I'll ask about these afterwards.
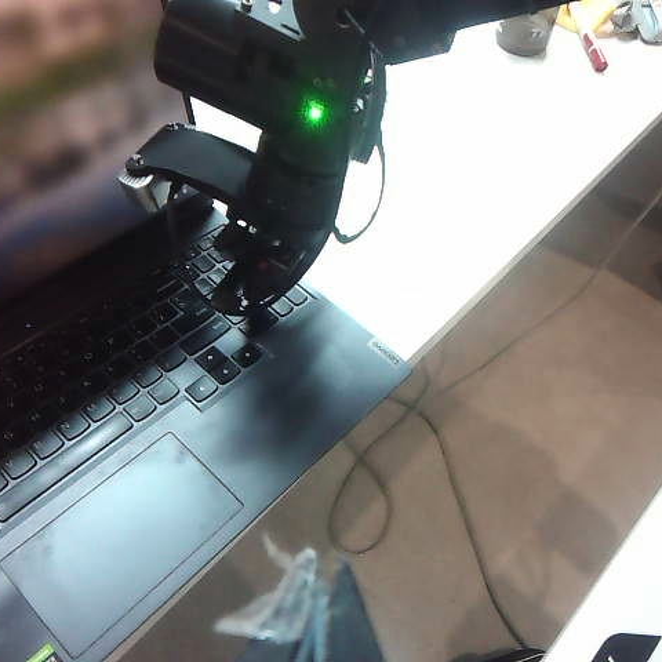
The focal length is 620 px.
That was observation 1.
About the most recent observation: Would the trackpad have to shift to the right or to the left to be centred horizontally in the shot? Right
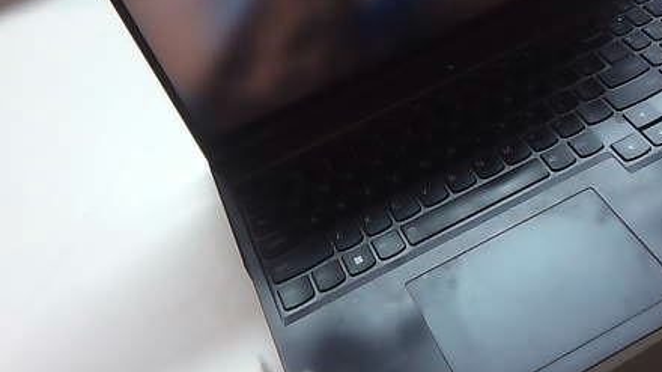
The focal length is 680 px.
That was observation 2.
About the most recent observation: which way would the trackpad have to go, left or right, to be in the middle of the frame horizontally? Left
